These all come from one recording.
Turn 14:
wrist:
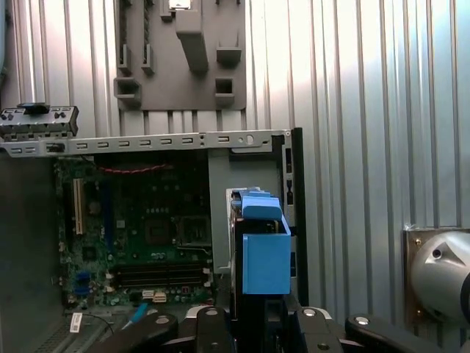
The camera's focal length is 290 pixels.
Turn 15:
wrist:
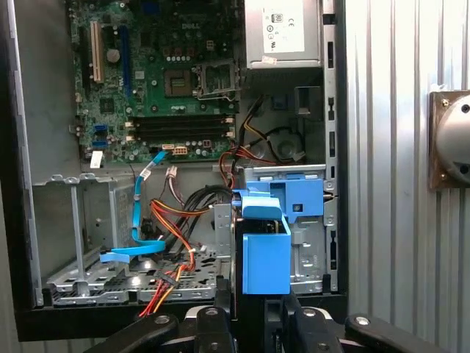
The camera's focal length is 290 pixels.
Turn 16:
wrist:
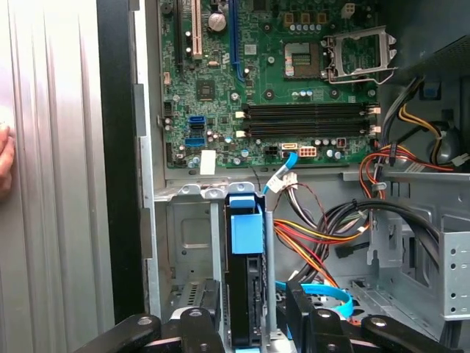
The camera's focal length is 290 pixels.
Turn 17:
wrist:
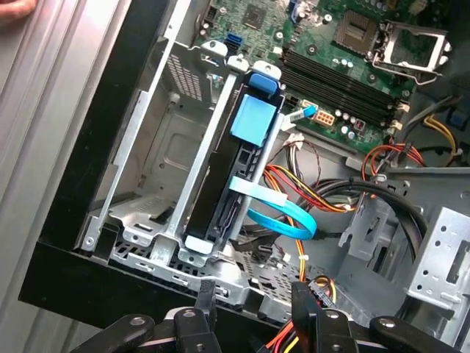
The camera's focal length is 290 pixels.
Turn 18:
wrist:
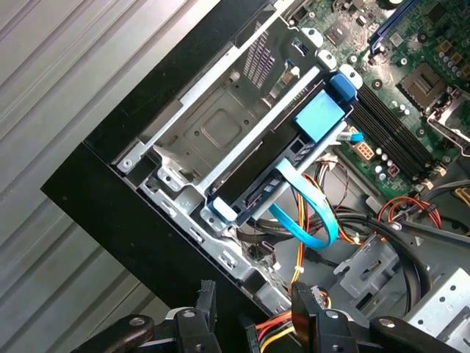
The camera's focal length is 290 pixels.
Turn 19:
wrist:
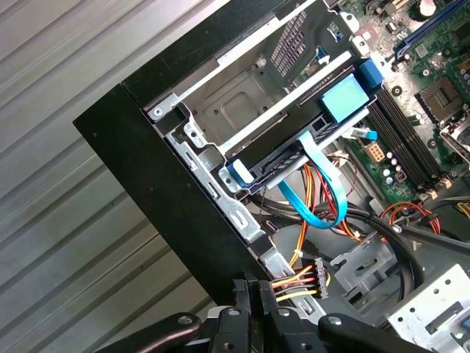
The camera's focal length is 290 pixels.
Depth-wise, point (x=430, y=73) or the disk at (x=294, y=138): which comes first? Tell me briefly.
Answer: The disk at (x=294, y=138).
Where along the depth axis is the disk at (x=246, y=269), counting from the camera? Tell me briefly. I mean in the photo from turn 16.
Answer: I'd estimate 19.9 centimetres.
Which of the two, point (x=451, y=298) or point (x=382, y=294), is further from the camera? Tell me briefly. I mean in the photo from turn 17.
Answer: Point (x=382, y=294), I'd say.
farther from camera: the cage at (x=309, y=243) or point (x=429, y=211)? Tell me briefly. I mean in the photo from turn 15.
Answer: It would be point (x=429, y=211).
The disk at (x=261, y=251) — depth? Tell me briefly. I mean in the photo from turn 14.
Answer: Roughly 11.9 centimetres from the viewpoint.
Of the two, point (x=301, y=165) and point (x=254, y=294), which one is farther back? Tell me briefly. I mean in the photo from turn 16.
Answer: Farther: point (x=301, y=165)
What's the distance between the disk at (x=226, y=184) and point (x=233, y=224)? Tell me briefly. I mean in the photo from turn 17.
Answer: Straight line: 2.7 centimetres.
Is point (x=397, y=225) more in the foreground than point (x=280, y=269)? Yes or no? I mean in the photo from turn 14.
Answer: no
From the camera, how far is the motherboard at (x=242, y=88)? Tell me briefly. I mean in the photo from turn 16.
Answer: 32.5 centimetres or so.
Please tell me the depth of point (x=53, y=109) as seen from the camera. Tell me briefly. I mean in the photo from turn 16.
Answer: Close to 33.9 centimetres.
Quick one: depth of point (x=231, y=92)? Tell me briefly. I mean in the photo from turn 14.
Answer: Depth: 43.6 centimetres.
